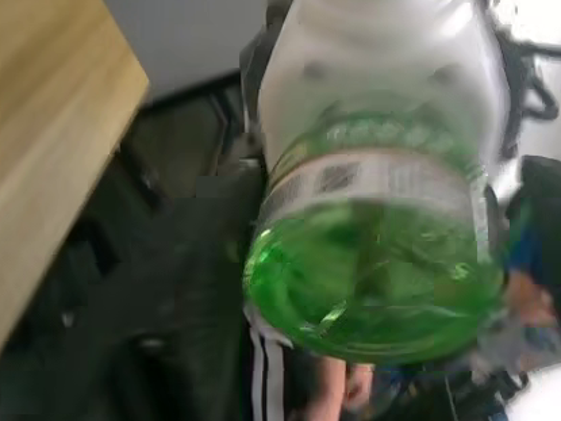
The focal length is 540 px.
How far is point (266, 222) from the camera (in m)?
0.08
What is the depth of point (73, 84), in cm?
43.8
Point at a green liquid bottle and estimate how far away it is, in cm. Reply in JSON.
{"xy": [372, 267], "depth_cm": 8.2}
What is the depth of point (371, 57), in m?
0.10
